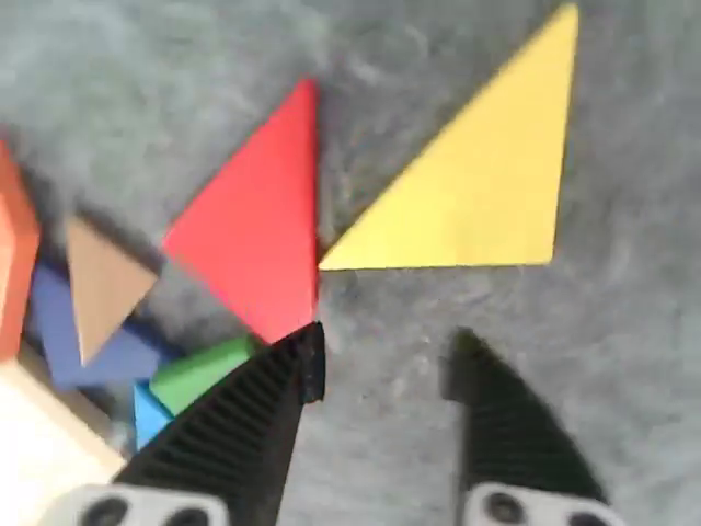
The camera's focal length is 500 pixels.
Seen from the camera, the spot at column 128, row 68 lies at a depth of 14.3 cm.
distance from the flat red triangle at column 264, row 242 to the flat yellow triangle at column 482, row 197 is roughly 6.7 cm
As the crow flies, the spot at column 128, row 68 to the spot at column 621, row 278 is 15.9 cm.
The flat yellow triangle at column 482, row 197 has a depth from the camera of 14.3 cm.
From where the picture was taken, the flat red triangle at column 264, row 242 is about 15.6 cm away.
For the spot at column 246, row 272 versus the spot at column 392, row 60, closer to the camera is the spot at column 392, row 60.
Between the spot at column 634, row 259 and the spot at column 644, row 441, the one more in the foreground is the spot at column 634, row 259.
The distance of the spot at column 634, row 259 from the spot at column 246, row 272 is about 11.9 cm.
